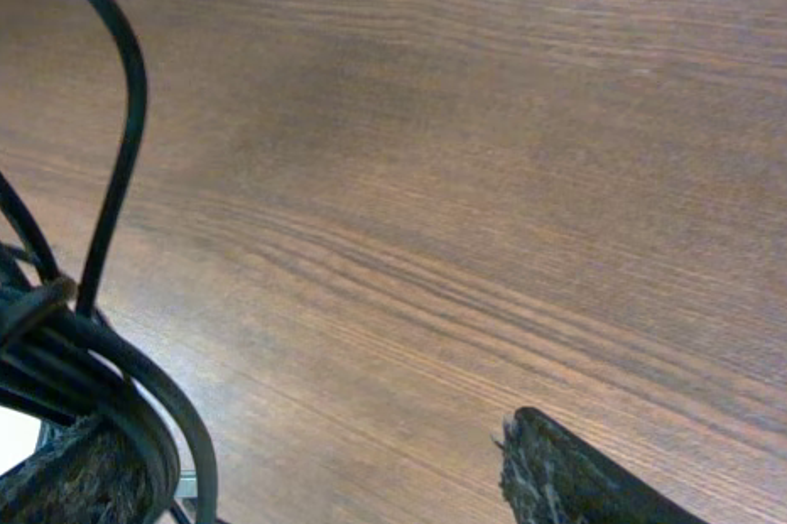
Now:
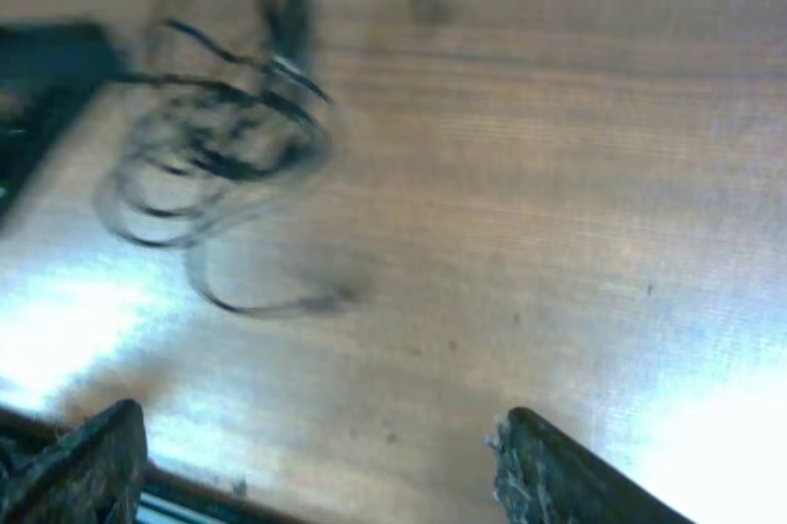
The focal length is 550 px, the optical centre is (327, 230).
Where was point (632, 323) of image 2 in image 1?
out of view
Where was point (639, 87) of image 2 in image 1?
[736, 428]
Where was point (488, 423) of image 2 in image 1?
out of view
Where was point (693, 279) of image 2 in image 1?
out of view
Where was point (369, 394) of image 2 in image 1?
out of view
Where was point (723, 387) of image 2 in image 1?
out of view
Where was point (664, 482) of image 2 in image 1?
out of view
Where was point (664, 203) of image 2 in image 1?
out of view
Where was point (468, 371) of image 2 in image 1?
out of view
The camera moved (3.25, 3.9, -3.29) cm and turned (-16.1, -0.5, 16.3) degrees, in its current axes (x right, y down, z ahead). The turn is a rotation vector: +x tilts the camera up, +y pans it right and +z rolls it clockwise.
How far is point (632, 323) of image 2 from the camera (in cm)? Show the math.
Same point in image 1: out of view, so can't triangulate
Estimated depth ~ 30.2 cm
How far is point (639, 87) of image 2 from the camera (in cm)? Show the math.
Same point in image 1: (736, 428)
Lens distortion: small
With the camera's turn undone = (736, 428) rotated by (16.1, 0.5, -16.3) degrees = (748, 150)
Shift in x = 748 - 639 = 109 px
Pixels from centre = 748 - 327 = 421 px
Depth = (focal length * move right - pixels from centre * move ahead) / shift = (550 * 3.25 - 421 * (-3.29)) / 109 = (1787.5 - (-1385.09)) / 109 = 3172.59 / 109 = 29.1 cm
